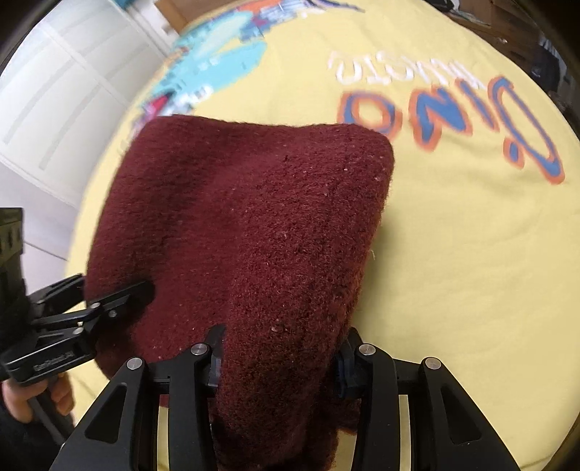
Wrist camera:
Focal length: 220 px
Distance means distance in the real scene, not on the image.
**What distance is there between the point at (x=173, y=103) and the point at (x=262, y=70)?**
The distance is about 262 mm.

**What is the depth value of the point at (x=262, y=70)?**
Looks like 339 mm.

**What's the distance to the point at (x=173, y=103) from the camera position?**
434 mm, roughly.

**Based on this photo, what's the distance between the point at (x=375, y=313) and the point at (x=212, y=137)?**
My estimate is 186 mm.

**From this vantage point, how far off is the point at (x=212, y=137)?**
Roughly 149 mm.

